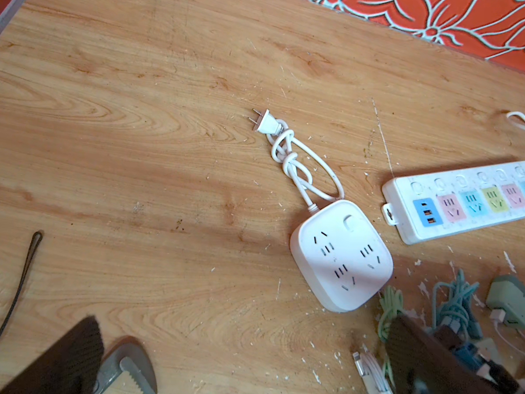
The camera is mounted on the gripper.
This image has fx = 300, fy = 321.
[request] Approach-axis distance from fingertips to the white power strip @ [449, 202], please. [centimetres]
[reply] 27.0 centimetres
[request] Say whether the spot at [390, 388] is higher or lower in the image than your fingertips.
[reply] Lower
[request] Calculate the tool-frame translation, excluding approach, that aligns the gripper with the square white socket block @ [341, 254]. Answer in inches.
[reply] 4.4 inches to the right, then 5.7 inches down
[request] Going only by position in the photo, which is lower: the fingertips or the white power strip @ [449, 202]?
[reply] The fingertips
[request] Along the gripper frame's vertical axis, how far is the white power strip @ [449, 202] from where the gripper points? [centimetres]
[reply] 13.7 centimetres down
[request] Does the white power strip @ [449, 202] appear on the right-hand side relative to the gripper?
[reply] Yep
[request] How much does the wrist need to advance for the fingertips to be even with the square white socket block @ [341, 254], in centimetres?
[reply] 18.9 centimetres
